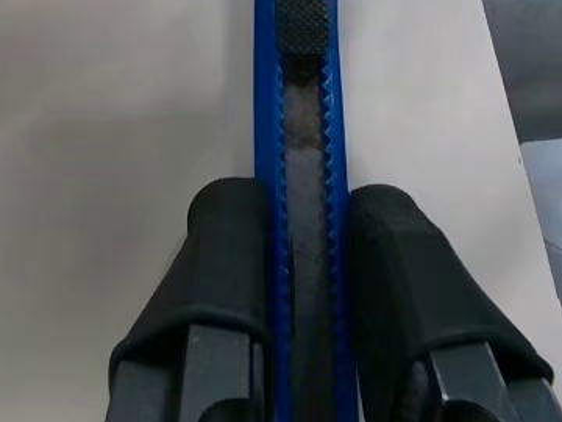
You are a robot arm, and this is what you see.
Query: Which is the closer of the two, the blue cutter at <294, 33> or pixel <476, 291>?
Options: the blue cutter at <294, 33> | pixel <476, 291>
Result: pixel <476, 291>
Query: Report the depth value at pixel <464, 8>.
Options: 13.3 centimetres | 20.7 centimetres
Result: 13.3 centimetres
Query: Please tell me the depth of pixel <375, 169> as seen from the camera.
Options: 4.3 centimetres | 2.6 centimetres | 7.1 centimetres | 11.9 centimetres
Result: 11.9 centimetres
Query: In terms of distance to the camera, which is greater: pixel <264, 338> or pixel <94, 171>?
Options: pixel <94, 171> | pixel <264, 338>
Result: pixel <94, 171>
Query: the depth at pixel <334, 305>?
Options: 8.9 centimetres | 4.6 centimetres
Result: 8.9 centimetres
